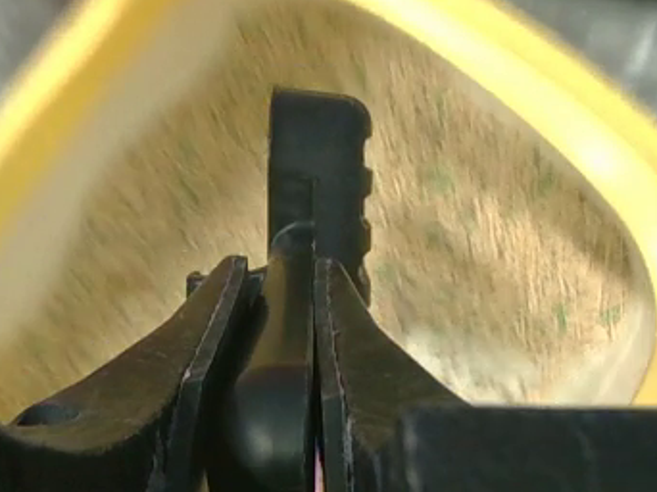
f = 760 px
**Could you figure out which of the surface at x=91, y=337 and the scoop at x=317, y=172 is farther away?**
The surface at x=91, y=337

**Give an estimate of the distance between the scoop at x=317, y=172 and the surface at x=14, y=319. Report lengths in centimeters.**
27.8cm

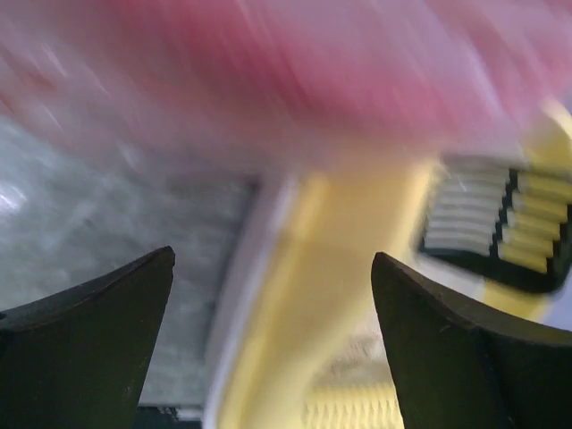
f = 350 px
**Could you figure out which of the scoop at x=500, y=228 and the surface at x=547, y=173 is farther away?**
The scoop at x=500, y=228

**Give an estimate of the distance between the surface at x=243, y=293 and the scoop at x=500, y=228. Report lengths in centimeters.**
30.1cm

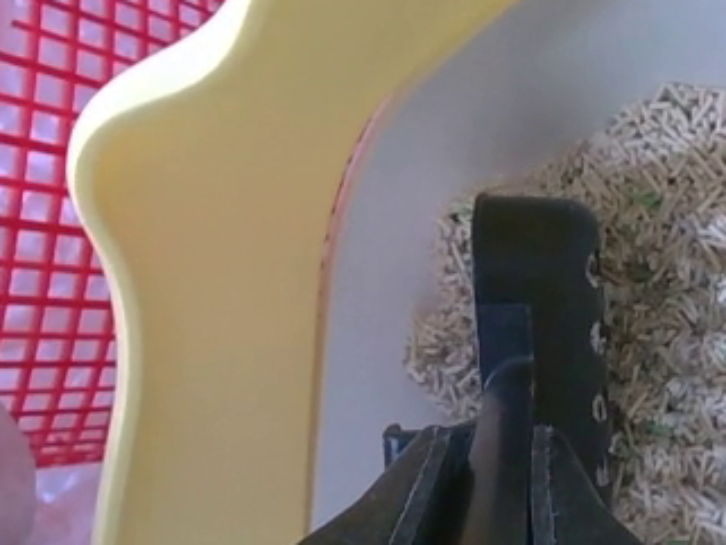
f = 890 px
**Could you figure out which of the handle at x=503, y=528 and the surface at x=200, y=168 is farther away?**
The surface at x=200, y=168

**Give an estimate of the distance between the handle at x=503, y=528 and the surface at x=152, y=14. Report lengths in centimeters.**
24.7cm

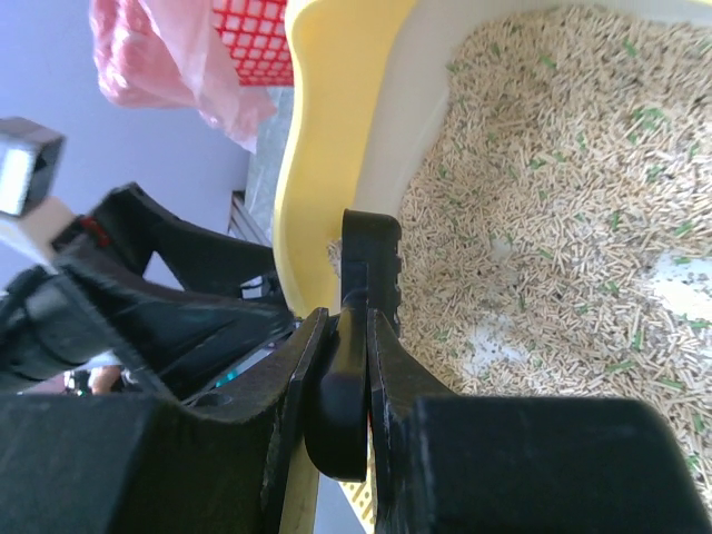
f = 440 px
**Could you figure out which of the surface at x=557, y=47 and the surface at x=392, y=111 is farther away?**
The surface at x=392, y=111

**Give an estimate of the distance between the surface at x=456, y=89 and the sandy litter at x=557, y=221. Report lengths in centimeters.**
11.4cm

